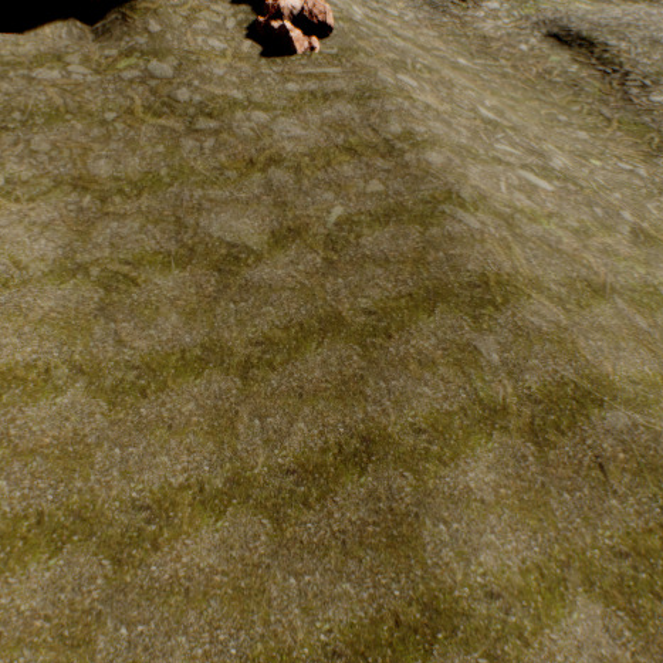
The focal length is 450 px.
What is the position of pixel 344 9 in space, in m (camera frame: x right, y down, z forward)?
(0.61, -15.95, 21.38)

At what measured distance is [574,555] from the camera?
32.4ft

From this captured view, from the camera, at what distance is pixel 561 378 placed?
11811 mm

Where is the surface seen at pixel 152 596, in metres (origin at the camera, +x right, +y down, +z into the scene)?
(-3.23, 4.71, 8.23)

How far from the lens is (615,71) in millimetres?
29275

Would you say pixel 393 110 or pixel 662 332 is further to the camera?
pixel 393 110

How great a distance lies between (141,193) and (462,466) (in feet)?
37.4

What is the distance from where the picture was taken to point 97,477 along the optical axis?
9016 mm

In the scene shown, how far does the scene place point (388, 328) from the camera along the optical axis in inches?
463

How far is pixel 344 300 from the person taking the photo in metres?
12.1

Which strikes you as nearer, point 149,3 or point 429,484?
point 429,484

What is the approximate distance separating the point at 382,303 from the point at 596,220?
10.7 meters

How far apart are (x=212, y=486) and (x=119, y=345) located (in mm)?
4037

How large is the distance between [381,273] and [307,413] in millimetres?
4492

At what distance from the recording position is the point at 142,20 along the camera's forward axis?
16987 mm

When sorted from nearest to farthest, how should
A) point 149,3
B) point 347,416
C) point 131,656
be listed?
1. point 131,656
2. point 347,416
3. point 149,3

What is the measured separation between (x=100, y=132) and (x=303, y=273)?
8561mm

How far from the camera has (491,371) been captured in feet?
38.0

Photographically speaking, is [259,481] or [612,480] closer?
[259,481]

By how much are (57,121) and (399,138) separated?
11518 mm

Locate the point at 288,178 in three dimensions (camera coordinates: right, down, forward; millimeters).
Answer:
(-1402, -4953, 14188)

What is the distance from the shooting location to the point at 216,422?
1016 cm

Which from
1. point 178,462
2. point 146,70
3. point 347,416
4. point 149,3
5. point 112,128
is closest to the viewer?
point 178,462
